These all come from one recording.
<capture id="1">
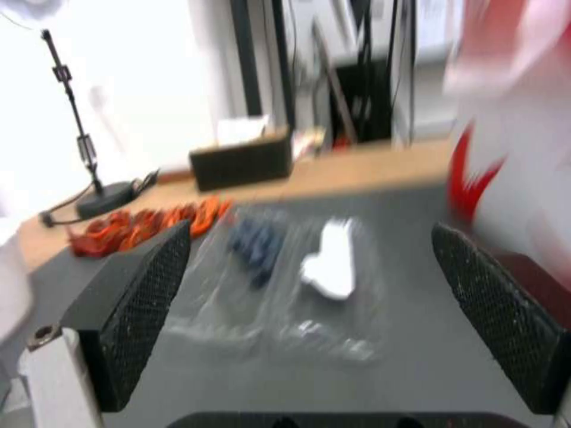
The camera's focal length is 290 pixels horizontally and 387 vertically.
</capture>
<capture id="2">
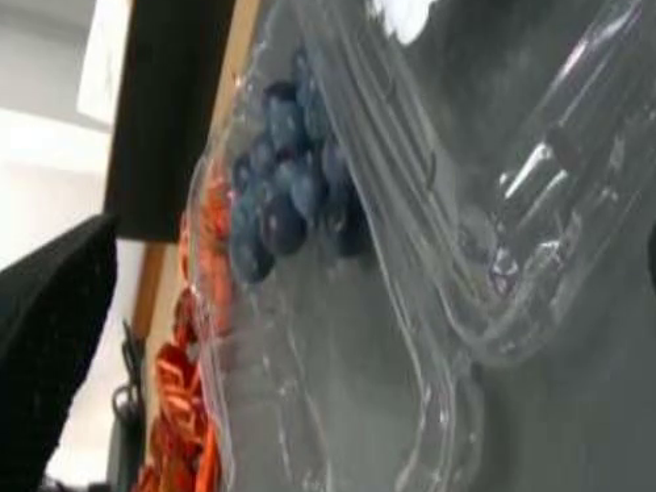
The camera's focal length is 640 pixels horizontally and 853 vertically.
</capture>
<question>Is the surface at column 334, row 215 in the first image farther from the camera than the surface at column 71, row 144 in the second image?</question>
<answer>No.</answer>
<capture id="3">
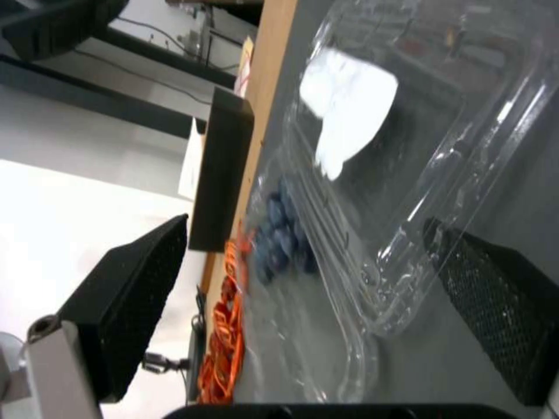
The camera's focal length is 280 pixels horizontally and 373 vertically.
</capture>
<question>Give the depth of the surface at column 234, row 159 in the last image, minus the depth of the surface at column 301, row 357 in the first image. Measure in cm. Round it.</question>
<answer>25 cm.</answer>
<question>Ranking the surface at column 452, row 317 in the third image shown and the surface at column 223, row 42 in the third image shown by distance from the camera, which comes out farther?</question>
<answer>The surface at column 223, row 42 in the third image shown.</answer>
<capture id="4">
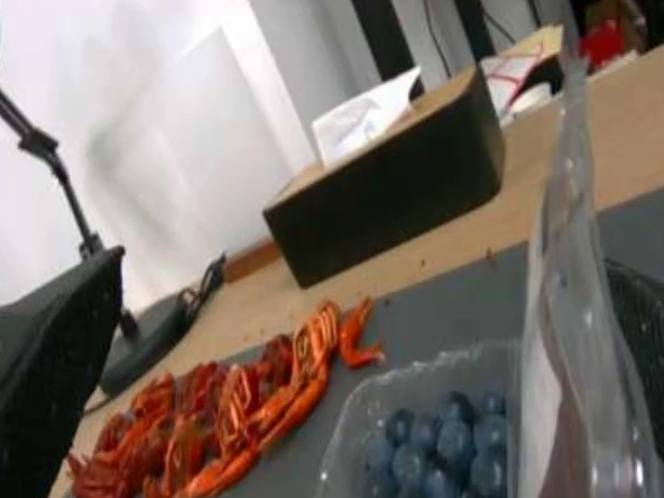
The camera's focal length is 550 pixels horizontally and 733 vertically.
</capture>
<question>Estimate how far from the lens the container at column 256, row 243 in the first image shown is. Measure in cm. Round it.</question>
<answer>38 cm.</answer>
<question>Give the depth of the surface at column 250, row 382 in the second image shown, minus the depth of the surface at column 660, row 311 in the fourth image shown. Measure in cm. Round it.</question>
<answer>25 cm.</answer>
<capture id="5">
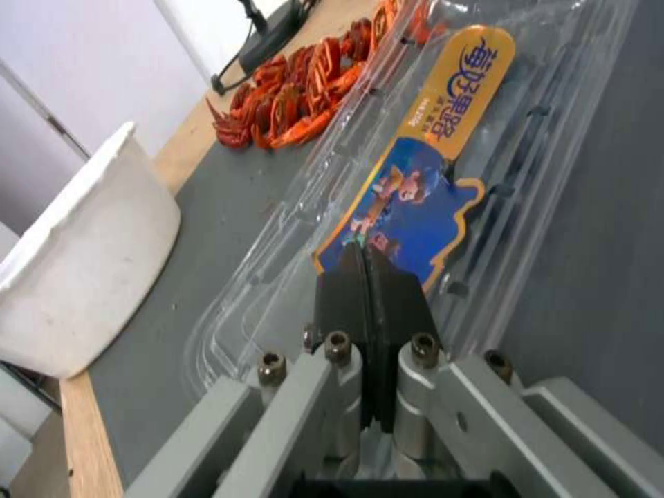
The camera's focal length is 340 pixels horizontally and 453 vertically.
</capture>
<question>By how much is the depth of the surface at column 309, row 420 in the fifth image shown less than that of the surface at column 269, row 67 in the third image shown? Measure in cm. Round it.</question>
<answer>38 cm.</answer>
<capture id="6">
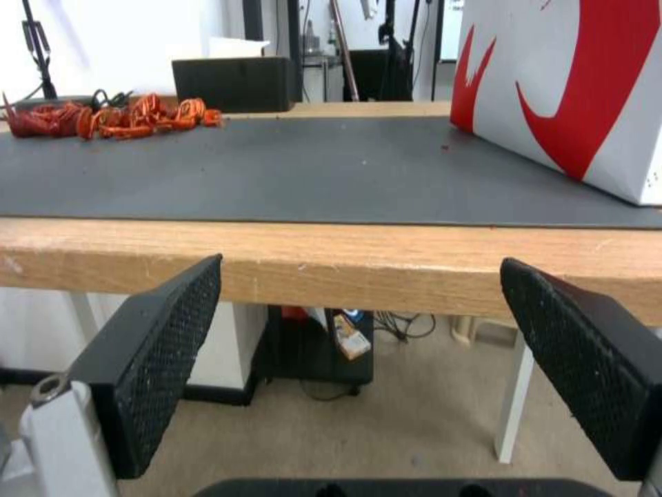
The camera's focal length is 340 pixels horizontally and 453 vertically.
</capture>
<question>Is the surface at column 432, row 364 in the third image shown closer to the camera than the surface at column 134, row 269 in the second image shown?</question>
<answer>Yes.</answer>
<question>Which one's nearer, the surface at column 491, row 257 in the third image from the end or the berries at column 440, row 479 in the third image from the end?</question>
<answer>The berries at column 440, row 479 in the third image from the end.</answer>
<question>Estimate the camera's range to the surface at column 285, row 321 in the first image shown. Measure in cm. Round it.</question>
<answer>30 cm.</answer>
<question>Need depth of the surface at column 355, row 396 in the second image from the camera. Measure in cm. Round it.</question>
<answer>24 cm.</answer>
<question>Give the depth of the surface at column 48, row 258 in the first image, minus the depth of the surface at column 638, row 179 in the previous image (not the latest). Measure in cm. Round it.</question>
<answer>43 cm.</answer>
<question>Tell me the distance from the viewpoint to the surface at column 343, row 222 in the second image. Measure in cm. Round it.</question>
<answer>23 cm.</answer>
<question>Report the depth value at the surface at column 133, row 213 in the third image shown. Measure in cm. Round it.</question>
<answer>68 cm.</answer>
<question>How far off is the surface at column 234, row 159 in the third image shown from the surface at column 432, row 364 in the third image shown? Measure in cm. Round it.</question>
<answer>43 cm.</answer>
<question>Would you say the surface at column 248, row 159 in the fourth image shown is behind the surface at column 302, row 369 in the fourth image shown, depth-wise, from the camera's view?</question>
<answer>Yes.</answer>
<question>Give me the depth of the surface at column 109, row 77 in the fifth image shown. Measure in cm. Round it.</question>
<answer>100 cm.</answer>
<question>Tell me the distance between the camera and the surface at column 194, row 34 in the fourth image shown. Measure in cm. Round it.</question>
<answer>71 cm.</answer>
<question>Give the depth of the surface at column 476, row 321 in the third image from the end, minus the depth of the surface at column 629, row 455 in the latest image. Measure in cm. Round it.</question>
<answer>30 cm.</answer>
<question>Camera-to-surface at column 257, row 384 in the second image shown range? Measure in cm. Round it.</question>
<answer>34 cm.</answer>
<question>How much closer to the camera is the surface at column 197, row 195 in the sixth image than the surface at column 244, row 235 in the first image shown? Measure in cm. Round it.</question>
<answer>14 cm.</answer>
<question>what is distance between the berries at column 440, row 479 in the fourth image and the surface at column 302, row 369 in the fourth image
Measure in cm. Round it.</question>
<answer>19 cm.</answer>
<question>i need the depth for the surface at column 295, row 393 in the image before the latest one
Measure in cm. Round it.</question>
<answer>8 cm.</answer>
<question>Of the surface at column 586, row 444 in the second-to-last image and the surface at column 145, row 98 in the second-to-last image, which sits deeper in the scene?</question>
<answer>The surface at column 145, row 98 in the second-to-last image.</answer>
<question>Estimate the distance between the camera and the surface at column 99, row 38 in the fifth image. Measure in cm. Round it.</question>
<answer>98 cm.</answer>
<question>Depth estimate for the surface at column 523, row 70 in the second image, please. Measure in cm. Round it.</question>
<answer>16 cm.</answer>
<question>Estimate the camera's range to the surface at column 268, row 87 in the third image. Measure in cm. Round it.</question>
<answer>44 cm.</answer>
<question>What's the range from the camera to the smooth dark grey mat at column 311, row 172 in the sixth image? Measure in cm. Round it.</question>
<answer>30 cm.</answer>
